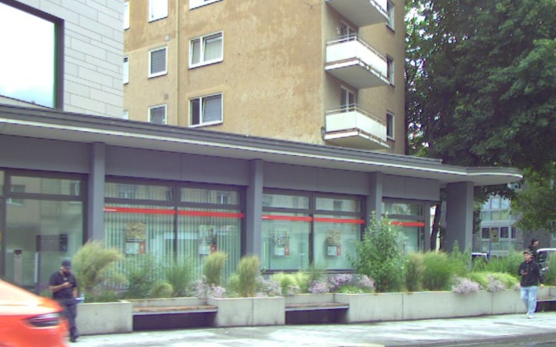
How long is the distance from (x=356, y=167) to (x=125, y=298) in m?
11.8

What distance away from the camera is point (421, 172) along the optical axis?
23369 millimetres

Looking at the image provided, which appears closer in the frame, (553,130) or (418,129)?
(553,130)

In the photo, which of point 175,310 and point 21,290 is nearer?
point 21,290

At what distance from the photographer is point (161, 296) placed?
1236 cm

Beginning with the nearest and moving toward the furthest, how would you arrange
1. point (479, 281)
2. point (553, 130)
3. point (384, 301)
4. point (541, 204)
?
point (384, 301)
point (479, 281)
point (553, 130)
point (541, 204)

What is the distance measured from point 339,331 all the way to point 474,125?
19.9 m

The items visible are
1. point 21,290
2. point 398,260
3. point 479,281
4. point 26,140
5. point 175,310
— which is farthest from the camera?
point 479,281

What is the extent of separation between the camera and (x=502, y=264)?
20.3 metres

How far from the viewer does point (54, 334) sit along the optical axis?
4760 mm

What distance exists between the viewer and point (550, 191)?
38.9 metres

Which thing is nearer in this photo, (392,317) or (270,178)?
(392,317)

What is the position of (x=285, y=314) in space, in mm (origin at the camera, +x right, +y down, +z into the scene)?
(168, 3281, 14348)

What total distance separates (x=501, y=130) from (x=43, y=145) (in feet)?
67.3

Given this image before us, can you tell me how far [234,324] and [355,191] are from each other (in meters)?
9.97

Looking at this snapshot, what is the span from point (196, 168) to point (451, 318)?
26.0 ft

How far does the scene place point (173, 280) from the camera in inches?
512

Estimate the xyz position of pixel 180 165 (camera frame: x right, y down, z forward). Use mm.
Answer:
(-2808, -225, 17133)

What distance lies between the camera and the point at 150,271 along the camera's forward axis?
1269 cm

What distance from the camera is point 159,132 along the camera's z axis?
15.7 m

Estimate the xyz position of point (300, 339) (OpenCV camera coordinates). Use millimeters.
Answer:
(387, 2801, 10399)

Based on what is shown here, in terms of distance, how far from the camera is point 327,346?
33.9 ft

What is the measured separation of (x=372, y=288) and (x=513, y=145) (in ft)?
51.8
